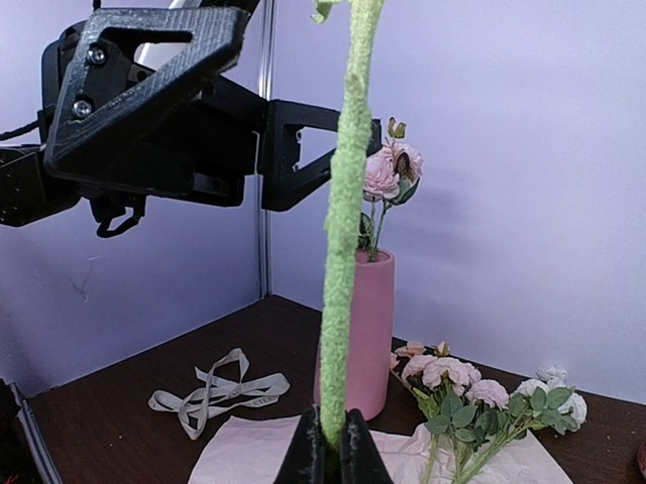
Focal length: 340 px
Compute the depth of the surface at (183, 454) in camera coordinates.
It's about 39.9 centimetres away.
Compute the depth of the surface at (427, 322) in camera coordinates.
It's about 72.7 centimetres away.
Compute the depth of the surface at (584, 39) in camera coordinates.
It's about 42.7 centimetres away.
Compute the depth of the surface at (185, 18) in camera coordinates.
It's about 7.9 centimetres away.
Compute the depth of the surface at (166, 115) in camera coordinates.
It's about 9.0 centimetres away.
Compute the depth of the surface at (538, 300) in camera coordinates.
It's about 57.6 centimetres away.
